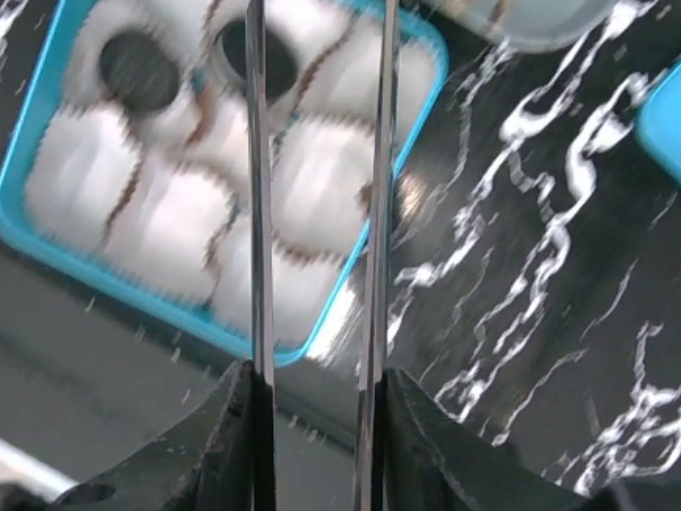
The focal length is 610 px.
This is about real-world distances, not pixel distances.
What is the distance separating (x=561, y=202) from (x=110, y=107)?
0.851 ft

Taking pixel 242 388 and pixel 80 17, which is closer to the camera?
pixel 242 388

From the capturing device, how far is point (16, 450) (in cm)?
39.3

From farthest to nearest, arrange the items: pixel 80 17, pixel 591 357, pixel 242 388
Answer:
pixel 591 357, pixel 80 17, pixel 242 388

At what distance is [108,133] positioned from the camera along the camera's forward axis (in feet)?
1.11

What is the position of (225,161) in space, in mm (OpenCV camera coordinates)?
(-64, -51, 341)

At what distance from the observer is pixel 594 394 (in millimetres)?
372

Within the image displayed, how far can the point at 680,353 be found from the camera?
0.37m

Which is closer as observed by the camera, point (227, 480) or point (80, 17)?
point (227, 480)

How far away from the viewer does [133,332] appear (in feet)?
1.25

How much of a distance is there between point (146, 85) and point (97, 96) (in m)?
0.03

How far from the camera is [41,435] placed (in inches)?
15.37

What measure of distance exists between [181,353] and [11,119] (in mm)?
173

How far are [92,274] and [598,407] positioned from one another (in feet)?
1.01

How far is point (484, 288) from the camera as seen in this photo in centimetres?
36.6

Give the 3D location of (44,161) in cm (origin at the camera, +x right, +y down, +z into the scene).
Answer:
(-16.6, -5.2, 34.3)

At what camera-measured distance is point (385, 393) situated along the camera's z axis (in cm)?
13.8

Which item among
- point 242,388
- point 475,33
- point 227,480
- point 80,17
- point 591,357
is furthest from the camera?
point 591,357

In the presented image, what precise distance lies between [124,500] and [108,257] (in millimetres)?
300

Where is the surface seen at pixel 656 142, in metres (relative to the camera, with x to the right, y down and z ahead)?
(0.175, -0.062, 0.346)

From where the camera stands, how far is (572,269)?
0.36 m

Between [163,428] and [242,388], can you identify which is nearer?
[242,388]

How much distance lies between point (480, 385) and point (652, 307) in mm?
111
